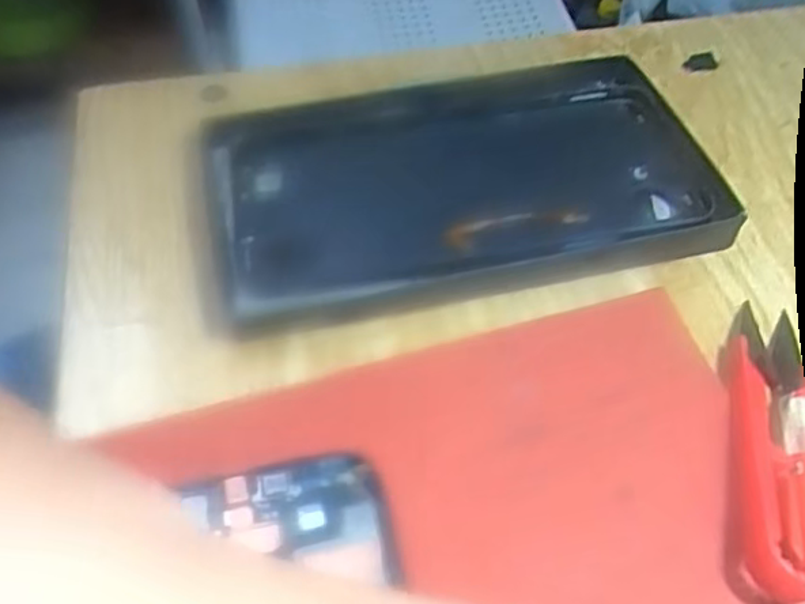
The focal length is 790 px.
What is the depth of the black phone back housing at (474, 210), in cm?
27.5
